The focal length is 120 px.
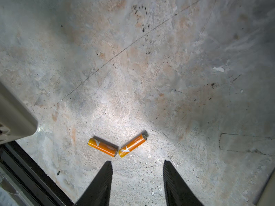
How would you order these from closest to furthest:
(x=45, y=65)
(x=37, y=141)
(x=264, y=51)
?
(x=264, y=51) < (x=45, y=65) < (x=37, y=141)

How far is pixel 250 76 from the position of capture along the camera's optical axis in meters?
0.12

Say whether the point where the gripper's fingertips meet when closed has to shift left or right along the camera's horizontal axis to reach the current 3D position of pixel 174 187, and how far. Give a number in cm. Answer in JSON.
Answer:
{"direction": "right", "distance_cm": 2.1}

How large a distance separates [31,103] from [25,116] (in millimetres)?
113

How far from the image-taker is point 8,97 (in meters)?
0.09

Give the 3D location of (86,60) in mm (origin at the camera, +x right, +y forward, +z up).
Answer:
(-72, 161, 57)

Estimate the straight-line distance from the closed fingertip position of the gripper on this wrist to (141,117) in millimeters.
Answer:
66

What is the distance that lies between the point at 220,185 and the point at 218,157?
0.111ft

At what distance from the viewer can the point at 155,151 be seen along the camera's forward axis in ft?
0.51

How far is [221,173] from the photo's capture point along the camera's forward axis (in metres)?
0.14

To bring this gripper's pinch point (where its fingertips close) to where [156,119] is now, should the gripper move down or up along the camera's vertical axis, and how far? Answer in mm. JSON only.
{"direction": "up", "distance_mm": 29}

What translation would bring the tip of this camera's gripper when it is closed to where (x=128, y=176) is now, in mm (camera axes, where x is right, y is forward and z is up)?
(-12, 73, -50)

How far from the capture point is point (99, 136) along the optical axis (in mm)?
172

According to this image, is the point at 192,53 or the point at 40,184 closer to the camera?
the point at 192,53

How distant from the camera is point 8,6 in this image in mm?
182

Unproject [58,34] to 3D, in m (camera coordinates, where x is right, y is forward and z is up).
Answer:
(-0.115, 0.167, 0.094)

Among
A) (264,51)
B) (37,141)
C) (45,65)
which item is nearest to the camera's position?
(264,51)

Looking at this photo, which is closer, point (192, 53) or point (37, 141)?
point (192, 53)

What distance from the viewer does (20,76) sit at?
194mm

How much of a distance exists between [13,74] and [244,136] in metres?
0.35

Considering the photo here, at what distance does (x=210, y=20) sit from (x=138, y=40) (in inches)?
3.09

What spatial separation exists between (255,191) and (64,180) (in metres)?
0.27

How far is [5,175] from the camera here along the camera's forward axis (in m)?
0.23

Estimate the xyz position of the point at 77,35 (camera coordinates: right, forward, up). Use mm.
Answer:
(-83, 160, 88)

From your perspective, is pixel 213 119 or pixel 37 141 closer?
pixel 213 119

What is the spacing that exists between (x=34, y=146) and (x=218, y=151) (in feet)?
0.94

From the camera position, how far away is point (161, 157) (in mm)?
153
